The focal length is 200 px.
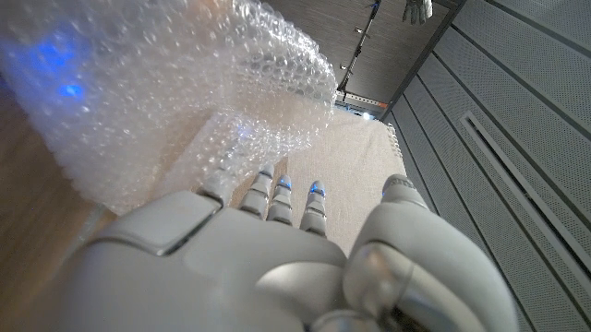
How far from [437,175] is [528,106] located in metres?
0.57

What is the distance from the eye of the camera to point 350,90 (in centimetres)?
212.5

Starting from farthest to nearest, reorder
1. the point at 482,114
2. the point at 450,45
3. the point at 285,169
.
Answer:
the point at 450,45
the point at 482,114
the point at 285,169

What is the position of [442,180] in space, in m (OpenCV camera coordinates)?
(1.001, 0.046, 1.430)

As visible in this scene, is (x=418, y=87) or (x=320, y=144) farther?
(x=418, y=87)

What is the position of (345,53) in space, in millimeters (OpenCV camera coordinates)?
(424, -1004, 1867)

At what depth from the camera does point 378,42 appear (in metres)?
1.79

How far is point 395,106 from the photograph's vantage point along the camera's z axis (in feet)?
6.99

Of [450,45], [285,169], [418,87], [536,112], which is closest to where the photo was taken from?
[285,169]

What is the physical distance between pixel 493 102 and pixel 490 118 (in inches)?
3.54

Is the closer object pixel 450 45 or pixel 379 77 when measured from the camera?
pixel 450 45

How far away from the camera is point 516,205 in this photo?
1.02m

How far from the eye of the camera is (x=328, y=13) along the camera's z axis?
1646 mm

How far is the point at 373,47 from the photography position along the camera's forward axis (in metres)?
1.82

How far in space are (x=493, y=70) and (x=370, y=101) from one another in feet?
3.38

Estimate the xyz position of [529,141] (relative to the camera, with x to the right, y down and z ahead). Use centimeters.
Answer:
(114.2, -14.5, 101.7)

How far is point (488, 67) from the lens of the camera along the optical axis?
1288 millimetres

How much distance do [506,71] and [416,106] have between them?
0.67 meters

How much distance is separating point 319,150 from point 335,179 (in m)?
0.13

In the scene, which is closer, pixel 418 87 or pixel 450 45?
pixel 450 45

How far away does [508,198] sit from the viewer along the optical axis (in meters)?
1.05

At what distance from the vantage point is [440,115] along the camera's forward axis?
5.157 feet

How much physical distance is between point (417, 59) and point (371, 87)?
0.44m
